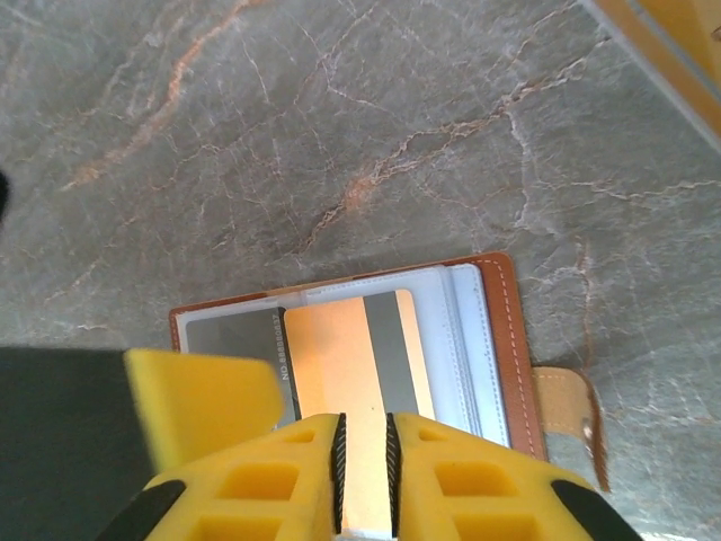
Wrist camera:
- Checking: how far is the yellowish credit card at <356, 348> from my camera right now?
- About 16.3 cm.
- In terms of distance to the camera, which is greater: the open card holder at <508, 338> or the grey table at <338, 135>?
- I'd go with the grey table.
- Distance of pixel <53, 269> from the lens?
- About 25.4 cm from the camera.
